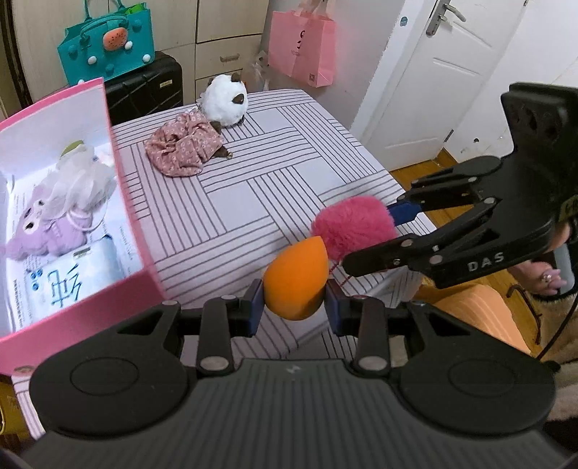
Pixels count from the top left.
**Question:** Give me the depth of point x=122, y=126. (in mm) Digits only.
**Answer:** 350

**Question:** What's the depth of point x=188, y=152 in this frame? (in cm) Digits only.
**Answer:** 30.0

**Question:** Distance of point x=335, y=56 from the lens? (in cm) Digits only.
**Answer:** 82.3

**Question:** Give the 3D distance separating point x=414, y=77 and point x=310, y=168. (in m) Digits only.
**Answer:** 0.794

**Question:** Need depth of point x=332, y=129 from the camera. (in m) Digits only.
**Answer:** 0.448

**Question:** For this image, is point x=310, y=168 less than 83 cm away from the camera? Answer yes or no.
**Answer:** Yes

